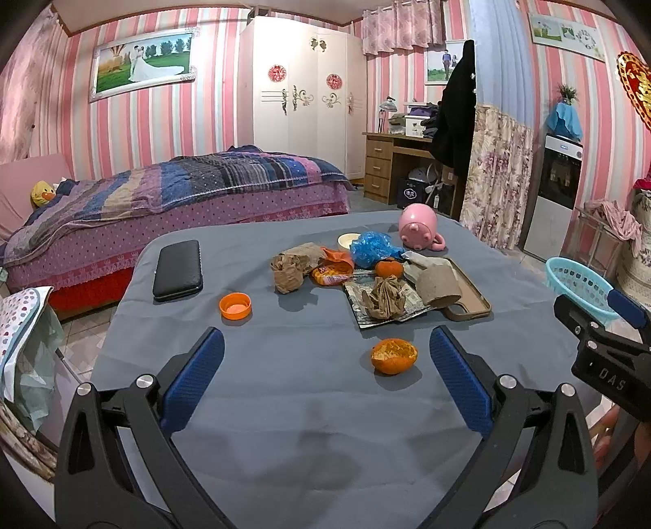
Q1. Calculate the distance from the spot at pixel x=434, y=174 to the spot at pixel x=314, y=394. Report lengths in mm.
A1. My estimate is 2381 mm.

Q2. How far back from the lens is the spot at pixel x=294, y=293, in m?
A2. 0.337 m.

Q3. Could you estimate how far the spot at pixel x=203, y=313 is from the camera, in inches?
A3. 11.3 in from the camera.

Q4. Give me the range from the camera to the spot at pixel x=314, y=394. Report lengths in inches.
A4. That's 8.0 in.

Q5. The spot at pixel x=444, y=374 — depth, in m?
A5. 0.094 m from the camera.

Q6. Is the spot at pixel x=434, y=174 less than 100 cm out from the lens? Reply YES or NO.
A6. NO

